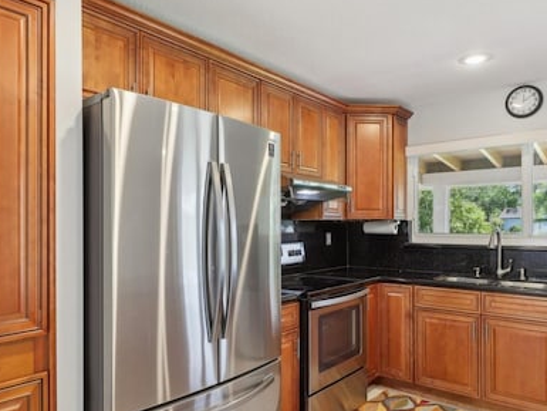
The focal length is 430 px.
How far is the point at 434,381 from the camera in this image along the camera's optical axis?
3229 mm

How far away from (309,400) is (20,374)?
1767 mm

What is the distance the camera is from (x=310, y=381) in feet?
8.56

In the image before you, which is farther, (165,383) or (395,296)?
(395,296)

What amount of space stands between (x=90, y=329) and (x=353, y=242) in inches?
123

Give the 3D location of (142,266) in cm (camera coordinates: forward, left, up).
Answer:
(151, 47, -22)

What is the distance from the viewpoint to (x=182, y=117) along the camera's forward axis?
1659mm

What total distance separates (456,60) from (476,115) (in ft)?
3.09

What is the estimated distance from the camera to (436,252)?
384 cm

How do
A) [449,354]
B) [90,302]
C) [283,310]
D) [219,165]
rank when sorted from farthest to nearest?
[449,354], [283,310], [219,165], [90,302]

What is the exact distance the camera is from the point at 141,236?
1.51 metres

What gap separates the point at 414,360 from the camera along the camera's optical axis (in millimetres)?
3329

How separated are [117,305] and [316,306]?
149 centimetres

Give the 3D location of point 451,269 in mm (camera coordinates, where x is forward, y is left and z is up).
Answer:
(3750, -1511, -554)

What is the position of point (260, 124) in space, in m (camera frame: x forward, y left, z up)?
(2.88, 0.09, 0.53)

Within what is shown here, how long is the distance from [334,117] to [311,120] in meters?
0.34

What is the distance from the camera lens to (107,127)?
1.48 meters

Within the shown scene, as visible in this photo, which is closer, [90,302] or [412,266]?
[90,302]

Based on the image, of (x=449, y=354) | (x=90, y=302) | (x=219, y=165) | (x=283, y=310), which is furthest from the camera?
(x=449, y=354)

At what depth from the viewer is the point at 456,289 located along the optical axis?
3.16m

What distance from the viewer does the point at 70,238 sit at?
1.46 m

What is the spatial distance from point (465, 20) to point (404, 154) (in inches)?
66.0
